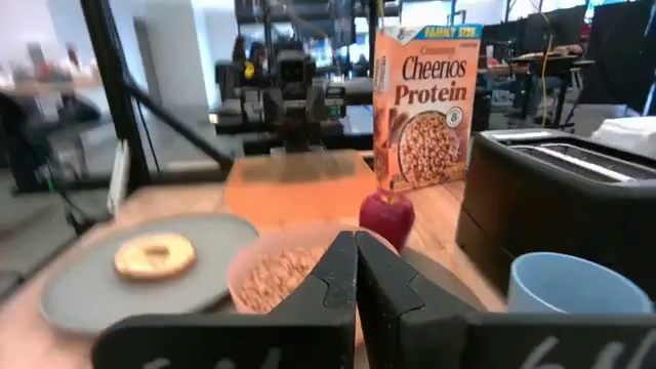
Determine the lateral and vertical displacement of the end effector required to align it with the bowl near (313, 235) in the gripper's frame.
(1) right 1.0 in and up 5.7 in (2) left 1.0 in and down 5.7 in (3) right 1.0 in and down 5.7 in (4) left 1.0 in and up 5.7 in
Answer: (2) left 1.0 in and down 5.7 in
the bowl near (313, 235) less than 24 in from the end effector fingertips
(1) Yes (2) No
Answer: (1) Yes
